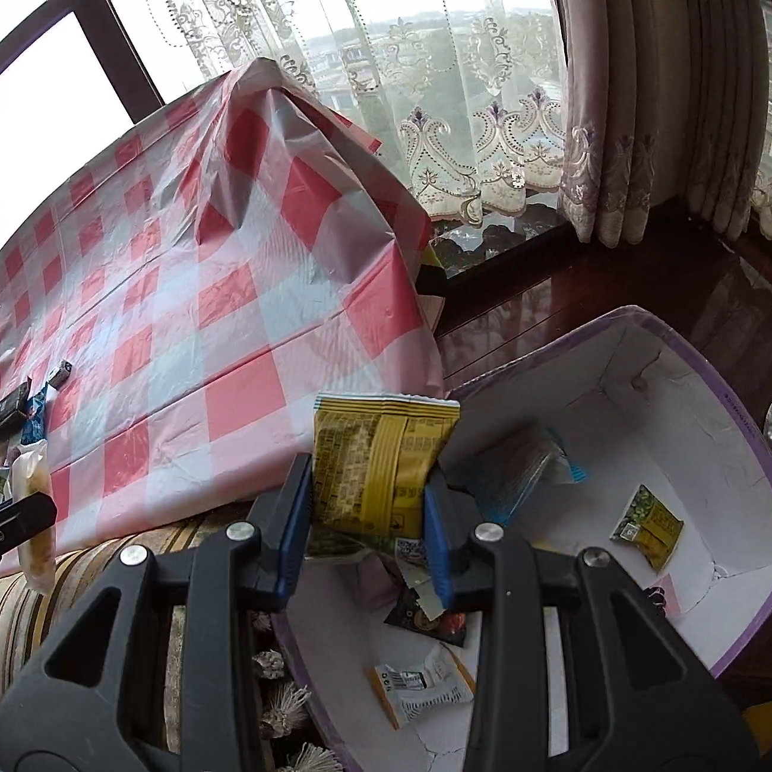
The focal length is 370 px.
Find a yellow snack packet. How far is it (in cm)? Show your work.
Pixel: (379, 446)
Opposite edges: (313, 460), (430, 468)
Apparent size = √((430 - 313)² + (468 - 460)²) = 117 px
Actual size ≈ 3.6 cm
Distance = focal length · actual size / apparent size = 370 · 3.6 / 117 = 11.4 cm
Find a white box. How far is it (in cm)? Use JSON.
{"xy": [639, 408], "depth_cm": 25.5}
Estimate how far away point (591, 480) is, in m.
0.26
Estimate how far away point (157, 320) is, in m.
0.31
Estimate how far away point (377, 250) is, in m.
0.23
